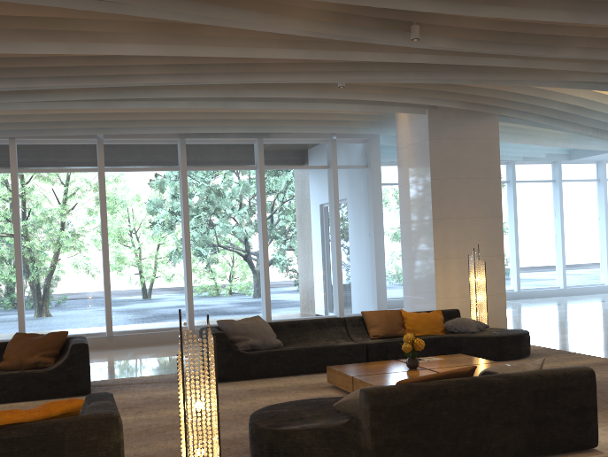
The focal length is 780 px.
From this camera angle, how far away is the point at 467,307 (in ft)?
40.6

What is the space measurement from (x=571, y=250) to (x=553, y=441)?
16.4m

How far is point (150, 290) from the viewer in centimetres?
1357

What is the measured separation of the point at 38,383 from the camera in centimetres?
827

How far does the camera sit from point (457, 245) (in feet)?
40.6

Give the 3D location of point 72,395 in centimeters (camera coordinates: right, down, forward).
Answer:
(-248, 179, 837)

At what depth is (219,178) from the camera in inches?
552

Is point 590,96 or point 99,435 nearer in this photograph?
point 99,435

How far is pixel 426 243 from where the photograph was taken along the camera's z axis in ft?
41.0

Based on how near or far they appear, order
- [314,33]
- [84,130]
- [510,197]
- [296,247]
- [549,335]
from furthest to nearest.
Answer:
[510,197] → [296,247] → [84,130] → [549,335] → [314,33]

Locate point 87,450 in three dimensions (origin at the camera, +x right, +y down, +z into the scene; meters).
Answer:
(-1.20, 1.23, 4.30)

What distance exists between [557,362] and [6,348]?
6338 mm

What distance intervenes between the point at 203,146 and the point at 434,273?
15.5 ft

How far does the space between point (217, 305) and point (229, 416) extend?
6.98 meters

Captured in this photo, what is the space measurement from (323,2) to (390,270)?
40.5 feet

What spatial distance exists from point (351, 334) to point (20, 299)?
19.4 feet

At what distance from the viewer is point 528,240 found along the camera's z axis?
20.2 meters

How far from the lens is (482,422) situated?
4986 mm

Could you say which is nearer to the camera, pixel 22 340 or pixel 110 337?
pixel 22 340

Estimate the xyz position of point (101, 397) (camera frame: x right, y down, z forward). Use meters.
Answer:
(-1.30, 1.08, 5.00)

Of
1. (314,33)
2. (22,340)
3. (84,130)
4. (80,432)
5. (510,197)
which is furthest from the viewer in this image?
(510,197)

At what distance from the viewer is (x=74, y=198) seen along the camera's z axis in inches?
523
